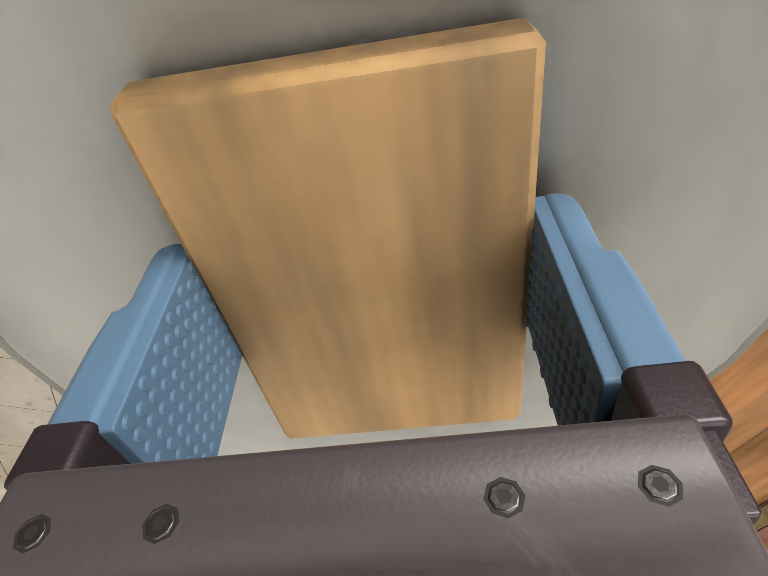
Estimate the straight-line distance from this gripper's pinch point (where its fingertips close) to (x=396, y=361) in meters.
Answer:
0.03

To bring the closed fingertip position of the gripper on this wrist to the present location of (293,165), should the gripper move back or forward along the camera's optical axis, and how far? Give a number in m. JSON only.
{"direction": "back", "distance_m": 0.032}

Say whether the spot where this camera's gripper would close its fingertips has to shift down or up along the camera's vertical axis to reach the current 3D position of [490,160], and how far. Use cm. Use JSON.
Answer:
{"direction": "up", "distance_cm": 2.2}

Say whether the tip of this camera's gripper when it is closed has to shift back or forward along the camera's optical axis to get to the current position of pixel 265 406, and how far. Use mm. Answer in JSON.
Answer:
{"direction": "forward", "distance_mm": 52}

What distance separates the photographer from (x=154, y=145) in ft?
0.32

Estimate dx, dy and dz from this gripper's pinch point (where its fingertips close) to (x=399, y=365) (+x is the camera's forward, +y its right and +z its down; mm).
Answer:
(12, 8, 25)

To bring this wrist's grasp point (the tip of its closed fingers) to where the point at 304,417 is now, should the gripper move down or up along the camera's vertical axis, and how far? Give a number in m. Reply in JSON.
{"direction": "down", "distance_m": 0.045}

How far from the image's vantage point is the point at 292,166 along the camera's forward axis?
3.91 inches

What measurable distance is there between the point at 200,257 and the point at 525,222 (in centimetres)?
7.4

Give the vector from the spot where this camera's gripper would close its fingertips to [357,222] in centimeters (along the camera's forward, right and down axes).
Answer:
(-2.3, -0.2, -1.2)

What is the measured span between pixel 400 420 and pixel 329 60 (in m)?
0.11

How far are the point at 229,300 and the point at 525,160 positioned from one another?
0.252ft

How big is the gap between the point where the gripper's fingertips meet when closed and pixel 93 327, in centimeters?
8.9

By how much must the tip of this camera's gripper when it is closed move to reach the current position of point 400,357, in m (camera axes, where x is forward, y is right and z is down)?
(0.009, 0.008, 0.022)

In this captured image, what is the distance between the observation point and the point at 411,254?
0.12 m

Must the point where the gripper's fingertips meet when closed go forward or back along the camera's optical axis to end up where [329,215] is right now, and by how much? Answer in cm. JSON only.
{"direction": "back", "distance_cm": 2.4}

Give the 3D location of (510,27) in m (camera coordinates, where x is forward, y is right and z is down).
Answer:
(0.087, 0.022, -0.046)

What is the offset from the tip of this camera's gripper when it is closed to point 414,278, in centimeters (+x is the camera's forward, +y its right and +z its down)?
(-1.1, 1.1, 0.0)

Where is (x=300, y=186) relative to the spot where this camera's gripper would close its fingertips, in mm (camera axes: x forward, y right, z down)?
(-29, -13, -18)

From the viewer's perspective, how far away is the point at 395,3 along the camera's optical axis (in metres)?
0.09
